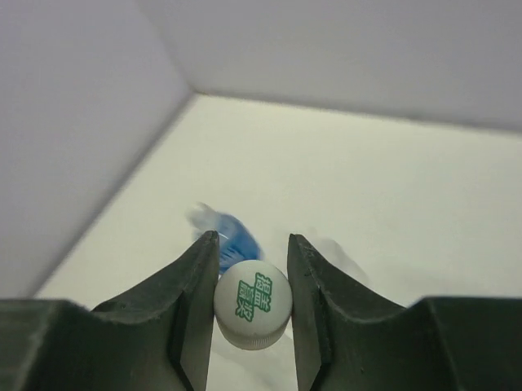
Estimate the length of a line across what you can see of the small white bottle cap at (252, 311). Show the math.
True span ~ 3.1 cm
Edge pixels: (252, 260), (252, 349)
Apparent span = 349 - 260 = 89 px
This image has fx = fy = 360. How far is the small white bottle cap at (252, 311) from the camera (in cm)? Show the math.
Depth = focal length * true span / apparent span = 360 * 3.1 / 89 = 12.5 cm
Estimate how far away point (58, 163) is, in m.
0.698
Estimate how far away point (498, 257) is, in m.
0.452
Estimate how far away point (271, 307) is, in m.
0.124
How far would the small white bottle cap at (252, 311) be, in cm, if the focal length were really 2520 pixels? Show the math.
Depth = focal length * true span / apparent span = 2520 * 3.1 / 89 = 87.8 cm
